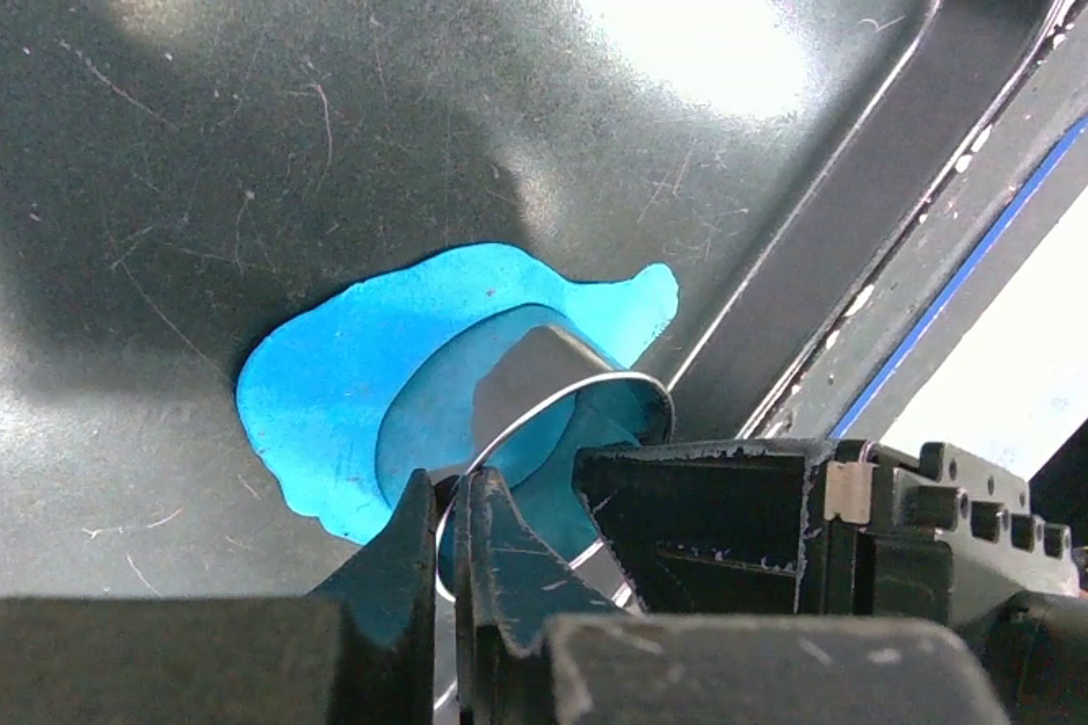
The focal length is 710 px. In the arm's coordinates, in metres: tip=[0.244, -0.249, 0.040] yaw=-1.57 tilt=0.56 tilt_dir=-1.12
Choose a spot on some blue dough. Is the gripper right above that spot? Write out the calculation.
Blue dough: at (329, 368)
Spot straight below the gripper: (426, 443)
Error right in the image ≈ -0.017 m
Error up in the image ≈ 0.018 m
Image right, in the arm's axes = (cos(yaw), sin(yaw)) = (cos(-1.57), sin(-1.57)) = (0.001, -1.000)
Image up, in the arm's axes = (-sin(yaw), cos(yaw)) = (1.000, 0.001)
Move = error right × image right + error up × image up = -0.017 × (0.001, -1.000) + 0.018 × (1.000, 0.001) = (0.018, 0.017) m
New position = tip + move = (0.244, -0.249) + (0.018, 0.017) = (0.262, -0.232) m
Length of the move = √(0.018² + 0.017²) = 0.025 m
Lined up (within 0.02 m)? 0.025 ≥ 0.02, so no
